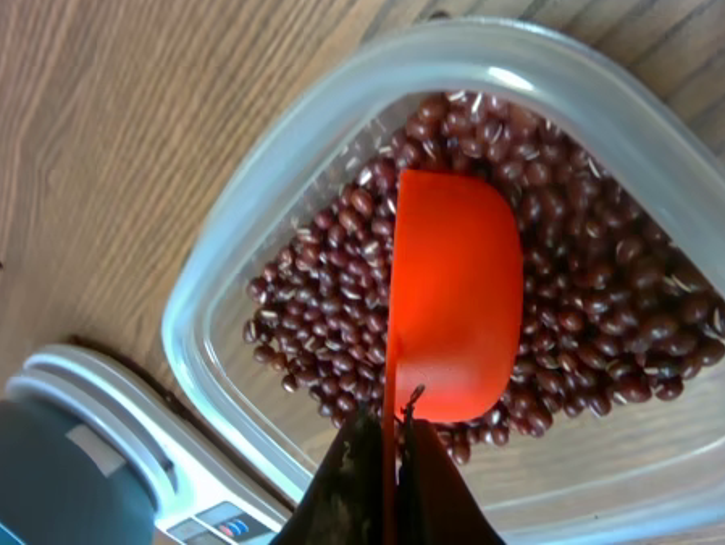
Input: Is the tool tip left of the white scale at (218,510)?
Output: No
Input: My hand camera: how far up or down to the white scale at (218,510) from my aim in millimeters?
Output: Down 238 mm
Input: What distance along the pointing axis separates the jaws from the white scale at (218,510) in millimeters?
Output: 179 mm
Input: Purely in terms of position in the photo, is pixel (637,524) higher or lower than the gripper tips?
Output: Lower
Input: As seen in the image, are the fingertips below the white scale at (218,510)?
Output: No
